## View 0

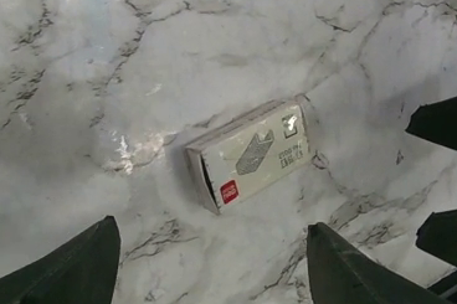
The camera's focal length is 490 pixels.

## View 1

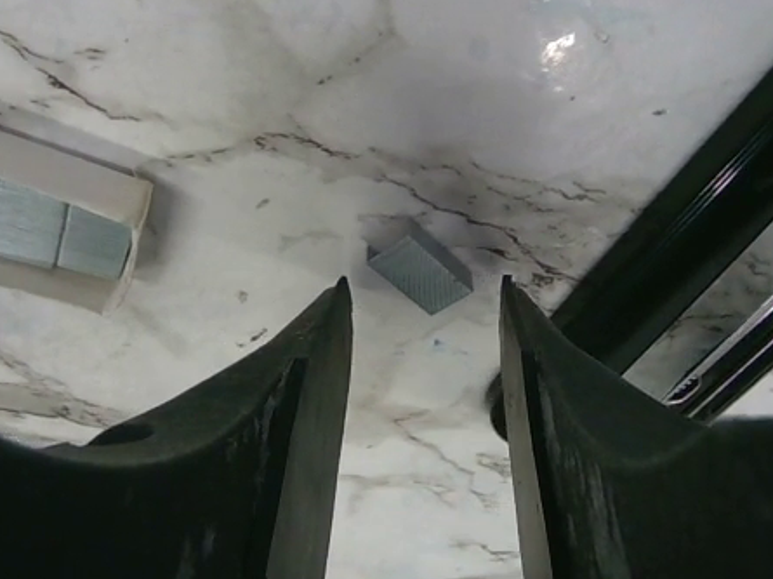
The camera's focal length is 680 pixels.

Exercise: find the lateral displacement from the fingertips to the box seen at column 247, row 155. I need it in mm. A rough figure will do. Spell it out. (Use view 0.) right: thirteen millimetres
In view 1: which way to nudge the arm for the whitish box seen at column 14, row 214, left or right left
